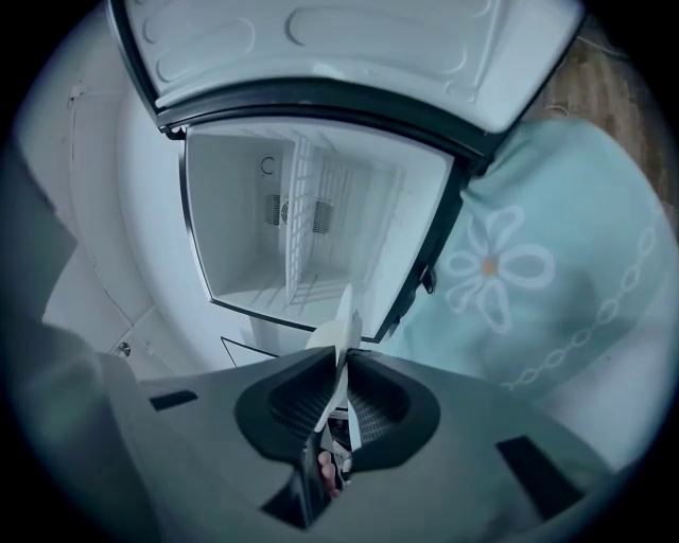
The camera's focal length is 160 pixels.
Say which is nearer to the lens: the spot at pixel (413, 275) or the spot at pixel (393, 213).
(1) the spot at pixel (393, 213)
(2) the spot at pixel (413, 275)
2
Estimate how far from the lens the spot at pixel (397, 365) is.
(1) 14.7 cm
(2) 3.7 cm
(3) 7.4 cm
3
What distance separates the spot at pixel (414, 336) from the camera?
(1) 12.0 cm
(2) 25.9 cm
2
